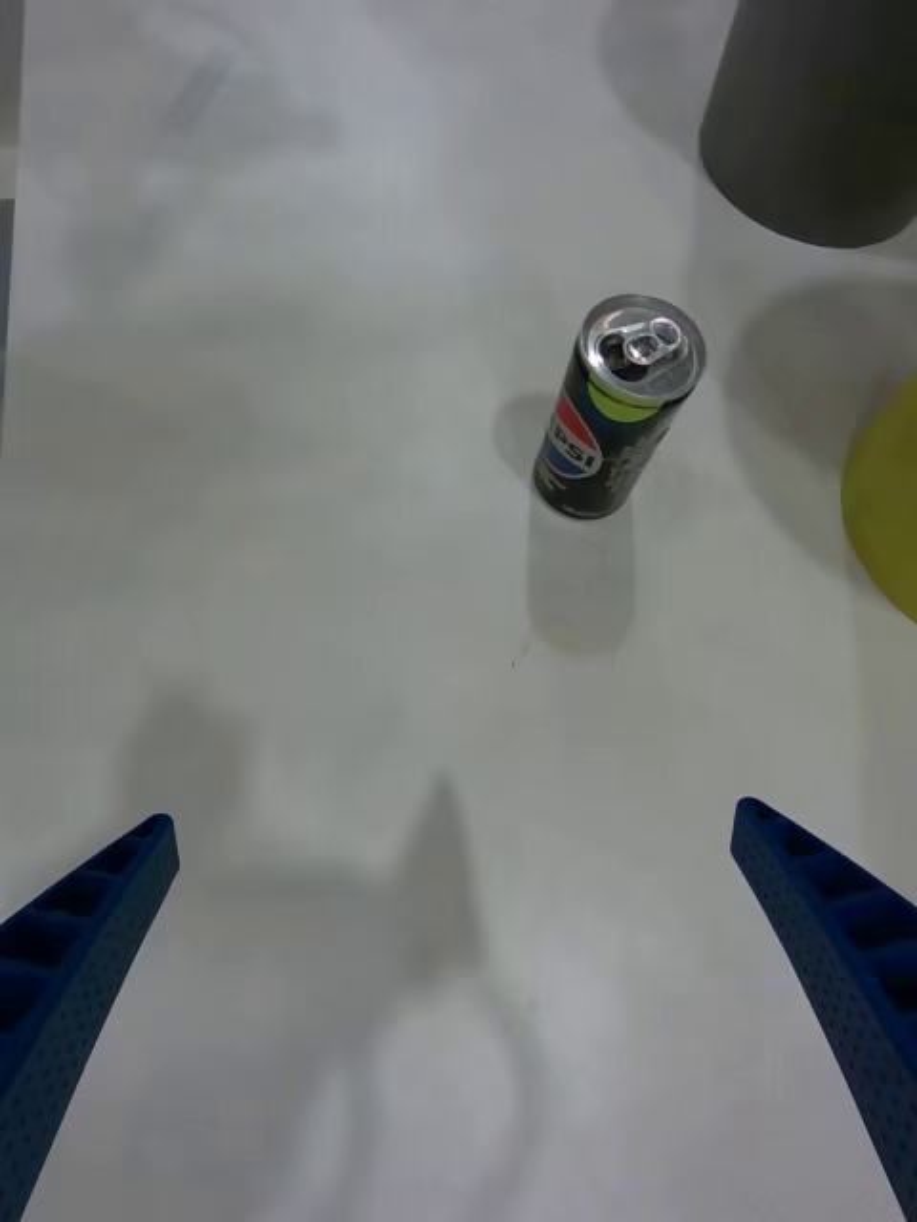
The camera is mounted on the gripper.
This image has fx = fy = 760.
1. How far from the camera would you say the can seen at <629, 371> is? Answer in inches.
11.4 inches
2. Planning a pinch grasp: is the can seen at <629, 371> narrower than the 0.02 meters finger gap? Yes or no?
no
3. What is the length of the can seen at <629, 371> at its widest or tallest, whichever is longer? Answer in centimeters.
10.8 centimeters
